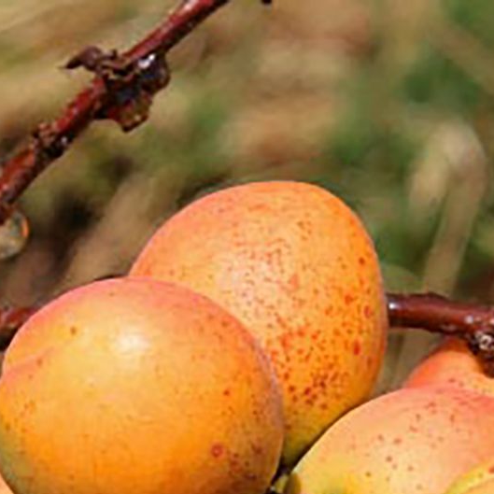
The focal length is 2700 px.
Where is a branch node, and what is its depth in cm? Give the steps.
Position in the image: (125, 82)
Endpoints: (79, 51), (151, 101)
Span in the image = sqrt((151 - 79)^2 + (101 - 51)^2) = 88 px
Actual span ≈ 1.6 cm
Distance from the camera = focal length * actual span / span in the image = 2700 * 1.6 / 88 = 49.1 cm
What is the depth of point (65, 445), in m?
0.400
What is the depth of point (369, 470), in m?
0.417
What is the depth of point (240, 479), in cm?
40.5
